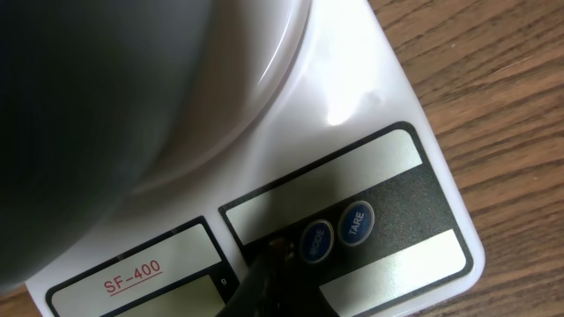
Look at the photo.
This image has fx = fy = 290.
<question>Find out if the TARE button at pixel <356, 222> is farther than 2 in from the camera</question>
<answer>Yep</answer>
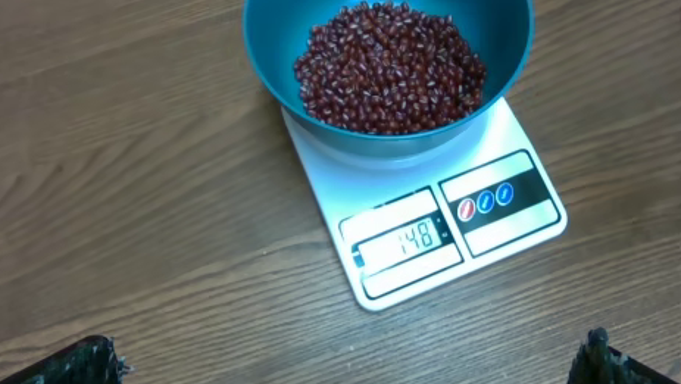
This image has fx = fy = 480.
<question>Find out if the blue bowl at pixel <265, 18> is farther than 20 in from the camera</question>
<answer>Nope</answer>
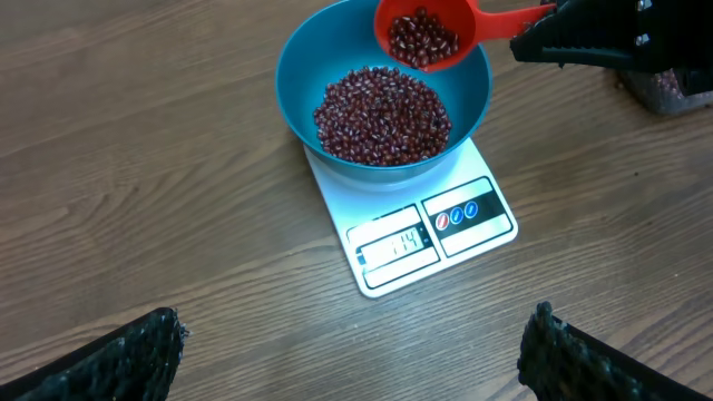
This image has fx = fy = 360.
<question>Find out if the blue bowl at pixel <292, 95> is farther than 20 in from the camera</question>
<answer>Nope</answer>
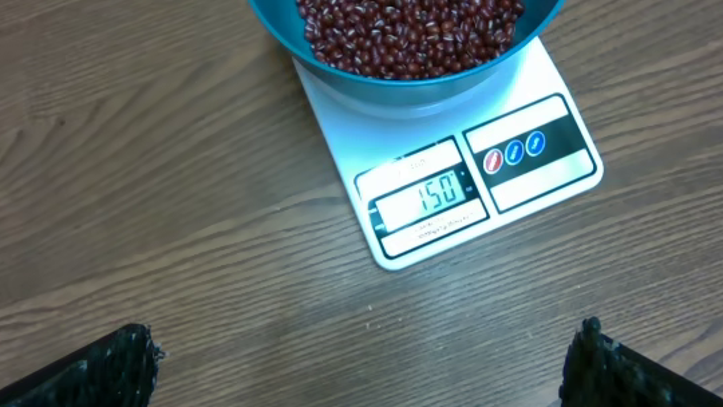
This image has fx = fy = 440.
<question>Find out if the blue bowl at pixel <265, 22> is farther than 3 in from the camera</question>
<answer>Yep</answer>
